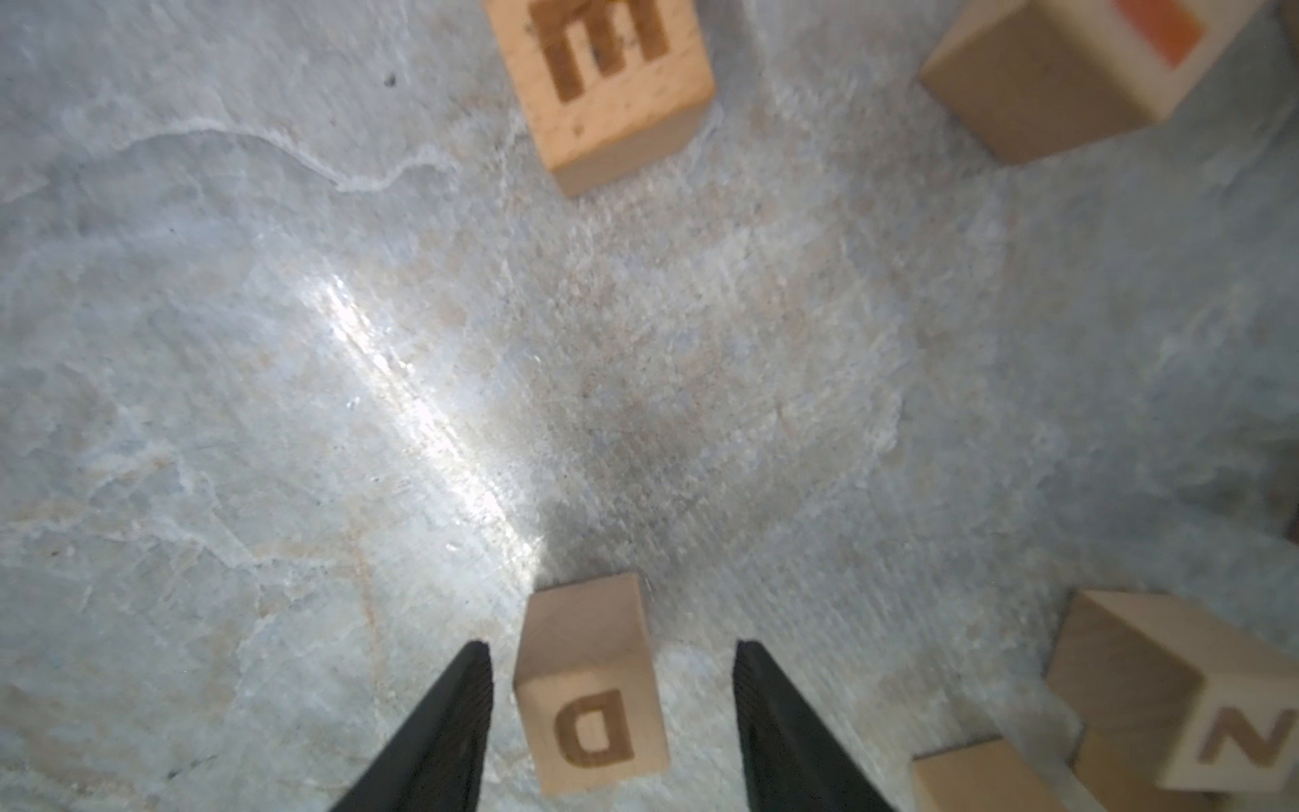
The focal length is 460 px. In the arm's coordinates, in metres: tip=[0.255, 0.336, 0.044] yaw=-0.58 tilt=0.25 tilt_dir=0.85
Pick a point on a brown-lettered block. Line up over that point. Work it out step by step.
Brown-lettered block: pixel (584, 669)
Where the gripper would land: (624, 664)
Error right in the image: about -0.008 m
Error up in the image: about 0.003 m
Image right, in the arm's axes = (cos(yaw), sin(yaw)) = (cos(-0.58), sin(-0.58)) = (0.836, -0.548)
Image up, in the arm's axes = (-sin(yaw), cos(yaw)) = (0.548, 0.836)
Move = error right * image right + error up * image up = -0.008 * (0.836, -0.548) + 0.003 * (0.548, 0.836) = (-0.005, 0.007) m
Goal = tip + move = (0.255, 0.336) + (-0.005, 0.007) = (0.250, 0.343) m
Length of the move = sqrt((-0.005)^2 + 0.007^2) = 0.009 m
Lined up to begin with (within 0.02 m)? 0.009 < 0.02, so yes
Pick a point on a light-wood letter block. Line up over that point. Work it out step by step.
Light-wood letter block: pixel (971, 779)
Where the gripper would land: (624, 664)
Error right in the image: about 0.101 m
Error up in the image: about -0.056 m
Image right, in the arm's axes = (cos(yaw), sin(yaw)) = (cos(-0.58), sin(-0.58)) = (0.836, -0.548)
Image up, in the arm's axes = (-sin(yaw), cos(yaw)) = (0.548, 0.836)
Move = error right * image right + error up * image up = 0.101 * (0.836, -0.548) + (-0.056) * (0.548, 0.836) = (0.054, -0.102) m
Goal = tip + move = (0.255, 0.336) + (0.054, -0.102) = (0.309, 0.234) m
Length of the move = sqrt(0.054^2 + (-0.102)^2) = 0.115 m
Lined up to begin with (within 0.02 m)? 0.115 >= 0.02, so no
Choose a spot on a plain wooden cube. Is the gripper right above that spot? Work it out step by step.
Plain wooden cube: pixel (1053, 74)
Where the gripper would land: (624, 664)
Error right in the image: about 0.072 m
Error up in the image: about 0.105 m
Image right, in the arm's axes = (cos(yaw), sin(yaw)) = (cos(-0.58), sin(-0.58)) = (0.836, -0.548)
Image up, in the arm's axes = (-sin(yaw), cos(yaw)) = (0.548, 0.836)
Move = error right * image right + error up * image up = 0.072 * (0.836, -0.548) + 0.105 * (0.548, 0.836) = (0.118, 0.048) m
Goal = tip + move = (0.255, 0.336) + (0.118, 0.048) = (0.373, 0.384) m
Length of the move = sqrt(0.118^2 + 0.048^2) = 0.127 m
Lined up (within 0.02 m)? 0.127 >= 0.02, so no
